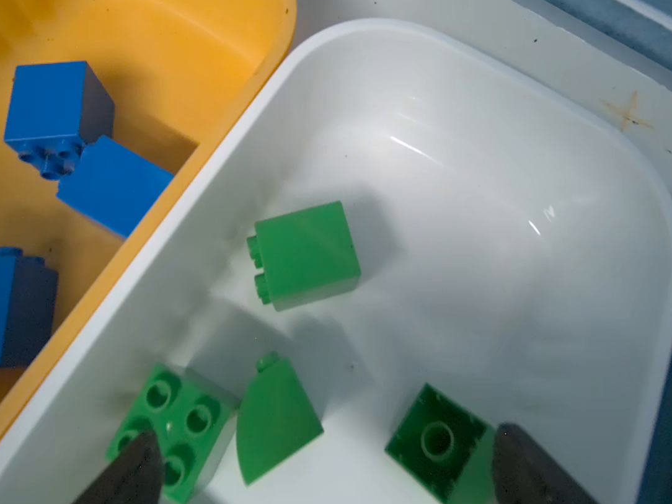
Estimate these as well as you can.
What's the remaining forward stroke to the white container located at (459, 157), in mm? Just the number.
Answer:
138
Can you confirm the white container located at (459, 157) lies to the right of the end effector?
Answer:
Yes.
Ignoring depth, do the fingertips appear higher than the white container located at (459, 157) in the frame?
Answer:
No.
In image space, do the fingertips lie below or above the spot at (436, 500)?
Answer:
Above.
